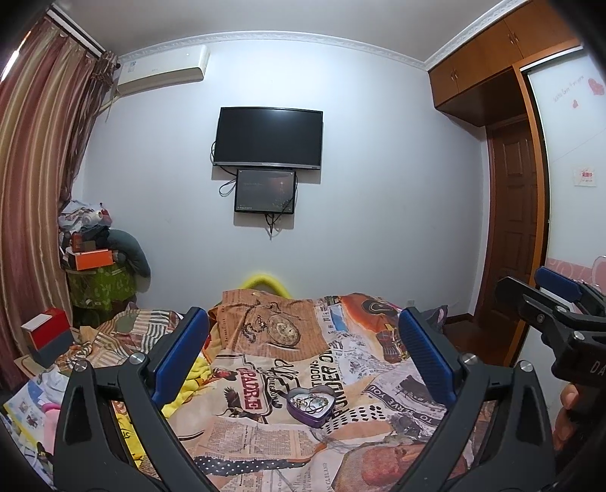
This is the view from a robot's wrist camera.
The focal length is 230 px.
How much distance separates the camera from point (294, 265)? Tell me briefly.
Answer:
Roughly 1.64m.
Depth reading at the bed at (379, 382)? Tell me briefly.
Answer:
0.43m or so.
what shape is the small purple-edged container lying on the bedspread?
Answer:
roughly heart-shaped
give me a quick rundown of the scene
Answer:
It's a bedroom with a bed covered in a newspaper-print spread, and black gripper arms with blue pads reaching in from the bottom and right. Two dark screens and an air conditioner are mounted on the pale wall. There's a striped curtain and piled-up belongings on the left, and a brown wooden door and cabinets on the right.
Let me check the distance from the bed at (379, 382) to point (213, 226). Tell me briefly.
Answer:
About 1.43m.
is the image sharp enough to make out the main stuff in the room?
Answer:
Yes, the main objects are clear enough, though fine detail looks a bit soft.
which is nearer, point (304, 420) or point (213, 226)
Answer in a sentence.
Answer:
The closer one is point (304, 420).
